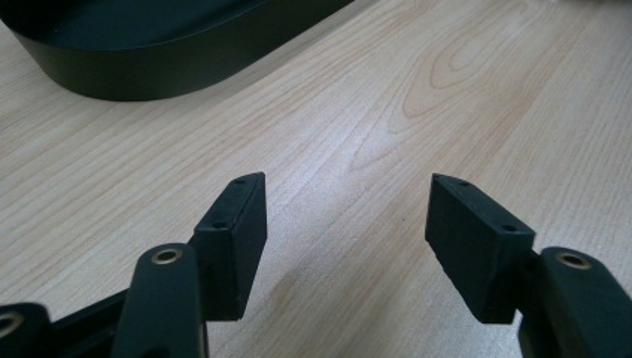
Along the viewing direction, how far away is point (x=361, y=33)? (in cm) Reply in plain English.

Relative to the camera, point (x=361, y=33) sits at a depth of 21.1 cm.

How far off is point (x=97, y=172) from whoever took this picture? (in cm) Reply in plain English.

The distance from the camera to point (x=97, y=172) is 14.7 cm.

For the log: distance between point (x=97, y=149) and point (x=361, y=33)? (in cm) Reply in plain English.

The estimated distance from point (x=361, y=33) to point (x=97, y=149) is 16.7 cm.

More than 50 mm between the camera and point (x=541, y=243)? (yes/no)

Yes.

